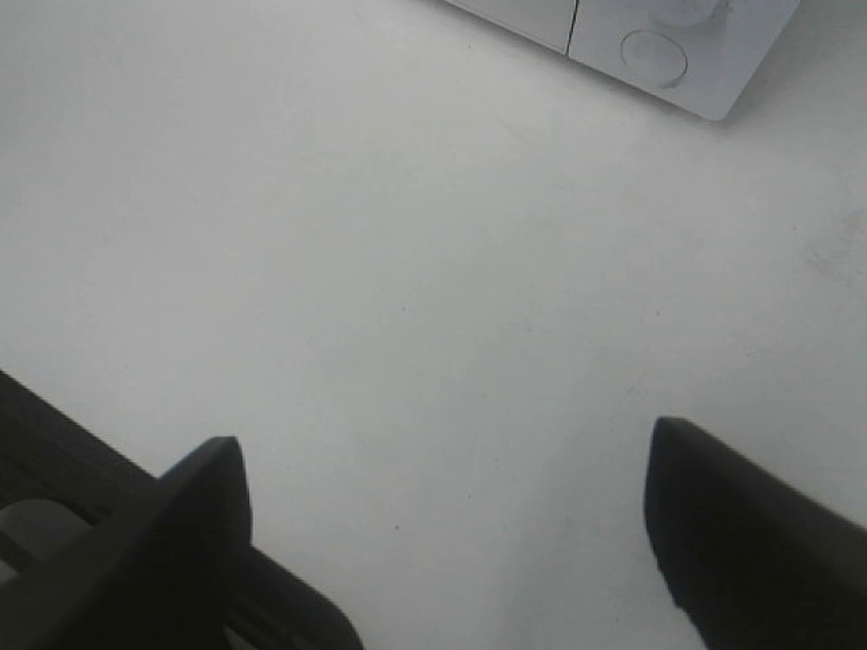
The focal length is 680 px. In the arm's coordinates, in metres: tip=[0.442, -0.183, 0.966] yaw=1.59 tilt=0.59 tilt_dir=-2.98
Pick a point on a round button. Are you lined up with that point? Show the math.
Round button: pixel (652, 54)
Where the gripper would land: (464, 457)
Error right in the image ≈ 0.097 m
Error up in the image ≈ 0.200 m
Image right, in the arm's axes = (cos(yaw), sin(yaw)) = (cos(1.59), sin(1.59)) = (-0.019, 1.000)
Image up, in the arm's axes = (-sin(yaw), cos(yaw)) = (-1.000, -0.019)
Move = error right · image right + error up · image up = 0.097 · (-0.019, 1.000) + 0.200 · (-1.000, -0.019) = (-0.202, 0.093) m
New position = tip + move = (0.442, -0.183) + (-0.202, 0.093) = (0.240, -0.090) m
Distance to move = √((-0.202)² + 0.093²) = 0.222 m
Lined up (within 0.02 m)? 0.222 ≥ 0.02, so no
